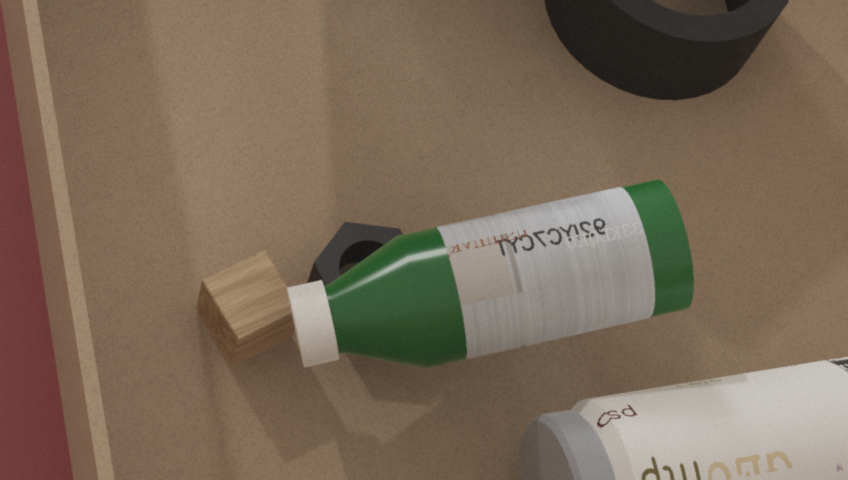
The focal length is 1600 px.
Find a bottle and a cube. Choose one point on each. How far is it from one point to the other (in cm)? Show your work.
Bottle: at (504, 281), depth ~ 57.4 cm
Cube: at (246, 308), depth ~ 60.0 cm
Offset in the image plane ~ 9.6 cm
Depth offset = 60.0 - 57.4 = 2.6 cm
Total distance = sqrt(offset in the image plane**2 + depth offset**2) = sqrt(9.6**2 + 2.6**2) = 9.9 cm
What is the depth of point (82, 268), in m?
0.62
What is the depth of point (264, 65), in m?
0.68
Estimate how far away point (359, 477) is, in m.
0.61
